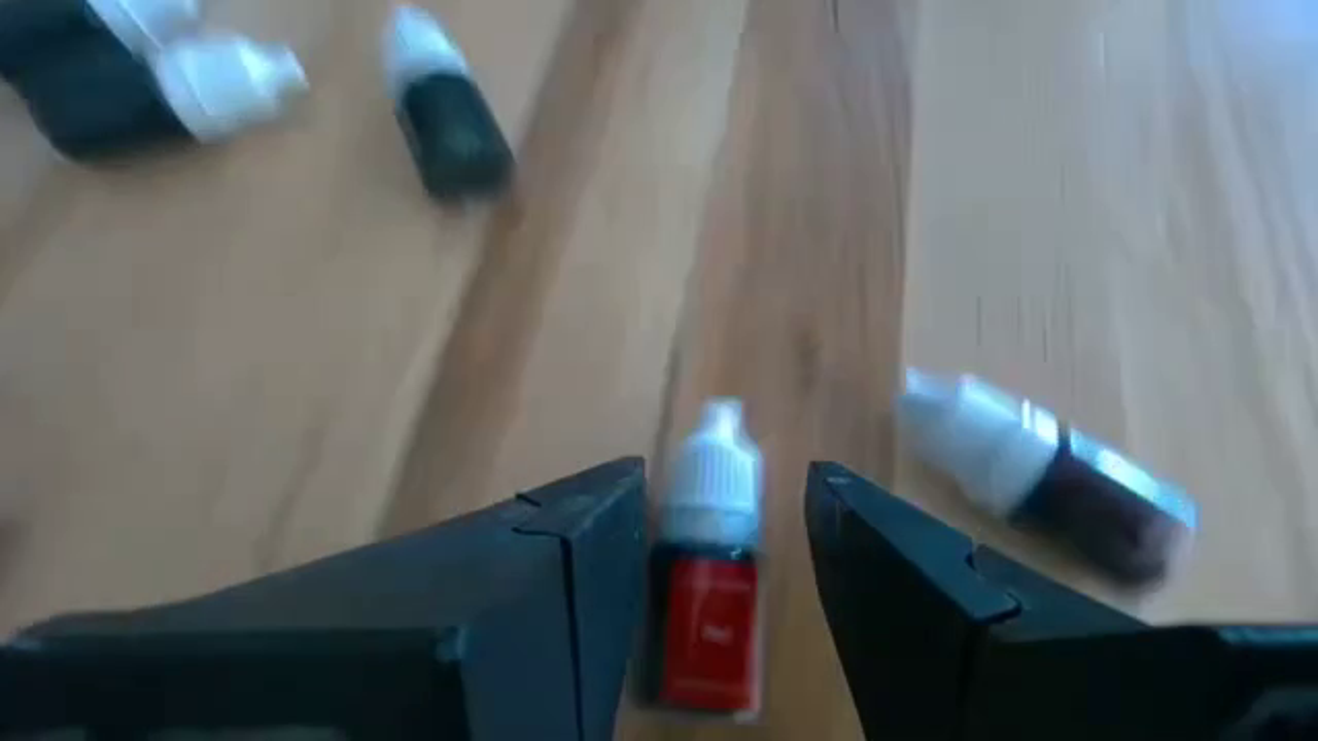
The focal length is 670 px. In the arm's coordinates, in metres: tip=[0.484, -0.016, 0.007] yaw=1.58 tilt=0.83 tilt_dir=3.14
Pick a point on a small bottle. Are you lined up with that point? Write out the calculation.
Small bottle: at (460, 147)
Going straight down, the gripper lands at: (736, 486)
Gap right in the image ≈ -0.052 m
Gap up in the image ≈ 0.065 m
Image right, in the arm's axes = (cos(yaw), sin(yaw)) = (cos(1.58), sin(1.58)) = (-0.009, 1.000)
Image up, in the arm's axes = (-sin(yaw), cos(yaw)) = (-1.000, -0.009)
Move = gap right × image right + gap up × image up = -0.052 × (-0.009, 1.000) + 0.065 × (-1.000, -0.009) = (-0.065, -0.053) m
Target = tip + move = (0.484, -0.016) + (-0.065, -0.053) = (0.419, -0.069) m
Distance to move = √((-0.065)² + (-0.053)²) = 0.084 m
Lined up (within 0.02 m)? 0.084 ≥ 0.02, so no
